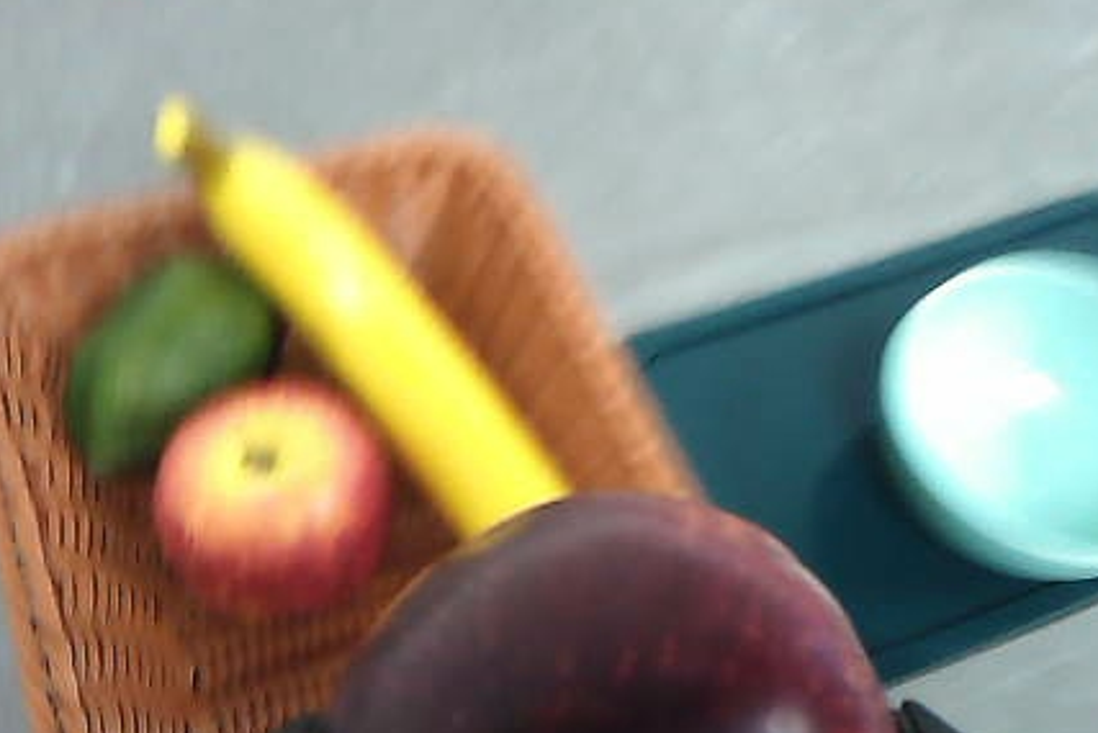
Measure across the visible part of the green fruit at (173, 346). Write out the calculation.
Real size ≈ 7.3 cm
Edge pixels: (72, 430), (251, 284)
Size in pixels = √((251 − 72)² + (430 − 284)²) = 231 px
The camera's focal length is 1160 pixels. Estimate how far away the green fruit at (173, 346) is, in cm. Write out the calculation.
Depth = focal length × real size / size in pixels = 1160 × 7.3 / 231 = 36.7 cm
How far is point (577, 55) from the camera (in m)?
0.540
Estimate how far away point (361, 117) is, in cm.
51.1
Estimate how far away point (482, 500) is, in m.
0.368
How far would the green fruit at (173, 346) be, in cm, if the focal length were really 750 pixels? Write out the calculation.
Depth = focal length × real size / size in pixels = 750 × 7.3 / 231 = 23.7 cm
